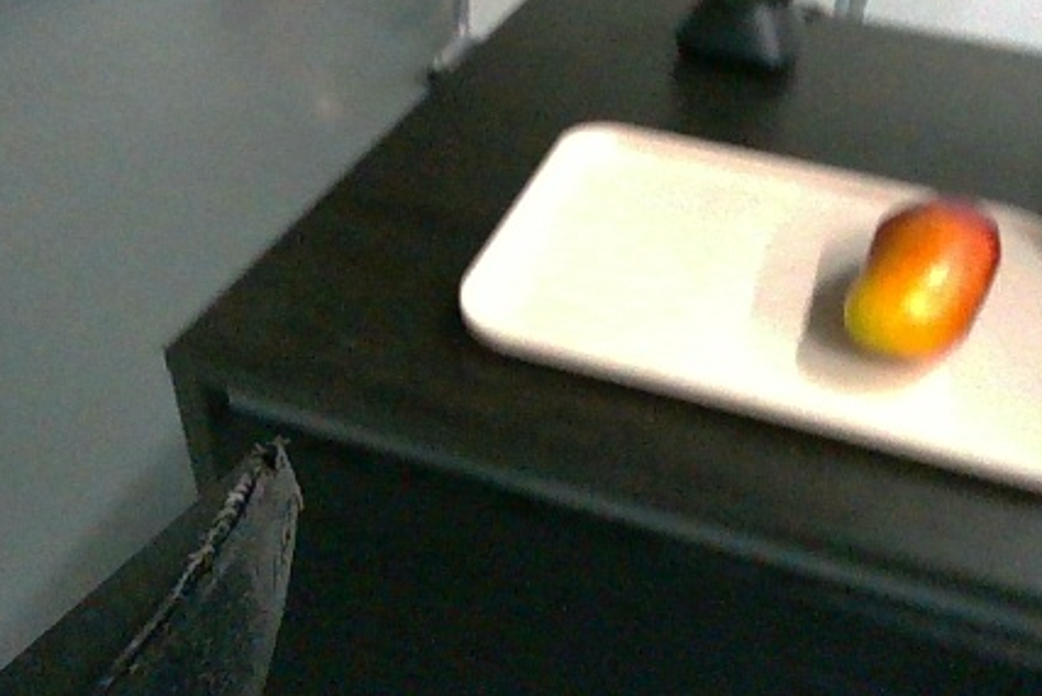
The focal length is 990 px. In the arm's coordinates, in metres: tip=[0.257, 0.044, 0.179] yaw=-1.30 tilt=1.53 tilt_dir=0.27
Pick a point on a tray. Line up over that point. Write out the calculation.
Tray: at (652, 255)
Spot straight below the gripper: below the picture
Gap right in the picture ≈ 0.043 m
Gap up in the picture ≈ 0.373 m
Picture right, in the arm's axes = (cos(yaw), sin(yaw)) = (cos(-1.30), sin(-1.30)) = (0.267, -0.964)
Picture up, in the arm's axes = (-sin(yaw), cos(yaw)) = (0.964, 0.267)
Move = gap right × picture right + gap up × picture up = 0.043 × (0.267, -0.964) + 0.373 × (0.964, 0.267) = (0.371, 0.058) m
Target = tip + move = (0.257, 0.044) + (0.371, 0.058) = (0.628, 0.102) m
Length of the move = √(0.371² + 0.058²) = 0.376 m
Already lined up (within 0.02 m)? 0.376 ≥ 0.02, so no
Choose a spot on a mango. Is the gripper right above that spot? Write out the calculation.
Mango: at (923, 282)
Spot straight below the gripper: below the picture
Gap right in the picture ≈ 0.158 m
Gap up in the picture ≈ 0.297 m
Picture right, in the arm's axes = (cos(yaw), sin(yaw)) = (cos(-1.30), sin(-1.30)) = (0.267, -0.964)
Picture up, in the arm's axes = (-sin(yaw), cos(yaw)) = (0.964, 0.267)
Move = gap right × picture right + gap up × picture up = 0.158 × (0.267, -0.964) + 0.297 × (0.964, 0.267) = (0.328, -0.073) m
Target = tip + move = (0.257, 0.044) + (0.328, -0.073) = (0.585, -0.029) m
Length of the move = √(0.328² + (-0.073)²) = 0.336 m
Lined up (within 0.02 m)? 0.336 ≥ 0.02, so no
